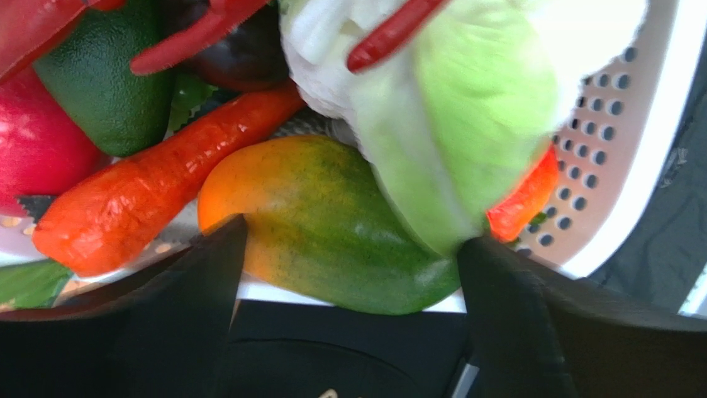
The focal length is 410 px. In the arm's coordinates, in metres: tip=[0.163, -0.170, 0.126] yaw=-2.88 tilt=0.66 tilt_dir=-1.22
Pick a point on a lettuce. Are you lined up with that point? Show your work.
Lettuce: at (455, 105)
Going straight down, the gripper lands at: (351, 227)
Offset right in the image ~ 0.027 m
Offset up in the image ~ 0.046 m
Image right, in the arm's axes = (cos(yaw), sin(yaw)) = (cos(-2.88), sin(-2.88)) = (-0.966, -0.259)
Image up, in the arm's axes = (-sin(yaw), cos(yaw)) = (0.259, -0.966)
Move = offset right * image right + offset up * image up = 0.027 * (-0.966, -0.259) + 0.046 * (0.259, -0.966) = (-0.014, -0.051) m
Target = tip + move = (0.163, -0.170) + (-0.014, -0.051) = (0.149, -0.221) m
Distance to move = sqrt((-0.014)**2 + (-0.051)**2) = 0.053 m
Lined up (within 0.02 m)? 0.053 >= 0.02, so no
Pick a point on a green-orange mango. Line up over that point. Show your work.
Green-orange mango: at (322, 219)
Going straight down, the gripper lands at: (351, 227)
Offset right in the image ~ -0.010 m
Offset up in the image ~ 0.004 m
Image right, in the arm's axes = (cos(yaw), sin(yaw)) = (cos(-2.88), sin(-2.88)) = (-0.966, -0.259)
Image up, in the arm's axes = (-sin(yaw), cos(yaw)) = (0.259, -0.966)
Move = offset right * image right + offset up * image up = -0.010 * (-0.966, -0.259) + 0.004 * (0.259, -0.966) = (0.011, -0.001) m
Target = tip + move = (0.163, -0.170) + (0.011, -0.001) = (0.174, -0.171) m
Distance to move = sqrt(0.011**2 + (-0.001)**2) = 0.011 m
Lined up before moving (within 0.02 m)? 0.011 < 0.02, so yes
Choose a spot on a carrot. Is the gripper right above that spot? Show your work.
Carrot: at (153, 186)
Going straight down, the gripper lands at: (351, 227)
Offset right in the image ~ -0.085 m
Offset up in the image ~ 0.009 m
Image right, in the arm's axes = (cos(yaw), sin(yaw)) = (cos(-2.88), sin(-2.88)) = (-0.966, -0.259)
Image up, in the arm's axes = (-sin(yaw), cos(yaw)) = (0.259, -0.966)
Move = offset right * image right + offset up * image up = -0.085 * (-0.966, -0.259) + 0.009 * (0.259, -0.966) = (0.084, 0.013) m
Target = tip + move = (0.163, -0.170) + (0.084, 0.013) = (0.247, -0.157) m
Distance to move = sqrt(0.084**2 + 0.013**2) = 0.085 m
Lined up (within 0.02 m)? 0.085 >= 0.02, so no
